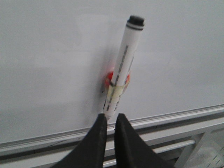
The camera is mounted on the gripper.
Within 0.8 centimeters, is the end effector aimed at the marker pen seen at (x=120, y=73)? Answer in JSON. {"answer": false}
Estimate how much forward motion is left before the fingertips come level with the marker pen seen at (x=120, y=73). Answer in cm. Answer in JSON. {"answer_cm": 5.9}
